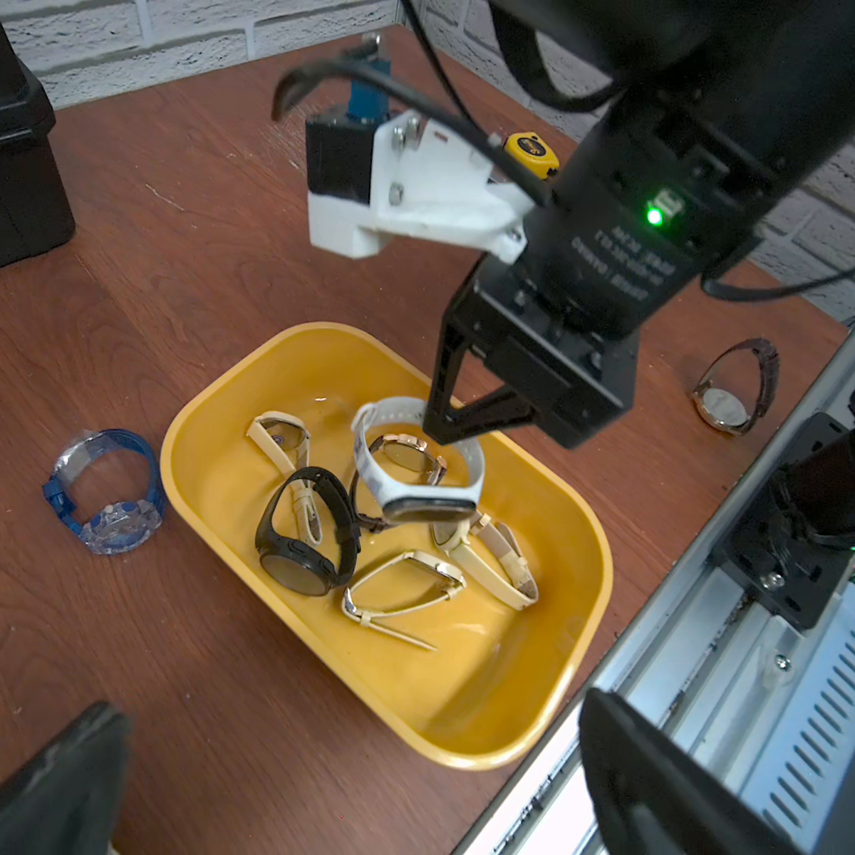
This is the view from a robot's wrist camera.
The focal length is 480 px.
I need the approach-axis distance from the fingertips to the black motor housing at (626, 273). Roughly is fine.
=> Roughly 108 millimetres ahead of the tips.
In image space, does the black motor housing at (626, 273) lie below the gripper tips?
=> No.
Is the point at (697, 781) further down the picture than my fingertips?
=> Yes.
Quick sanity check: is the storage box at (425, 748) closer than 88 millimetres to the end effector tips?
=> No.
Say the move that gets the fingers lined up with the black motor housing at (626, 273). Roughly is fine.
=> It needs 91 millimetres to the right and 61 millimetres up.
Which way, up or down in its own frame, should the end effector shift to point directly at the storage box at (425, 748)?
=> For pointing at the storage box at (425, 748), the required vertical shift in the end effector's frame is down.
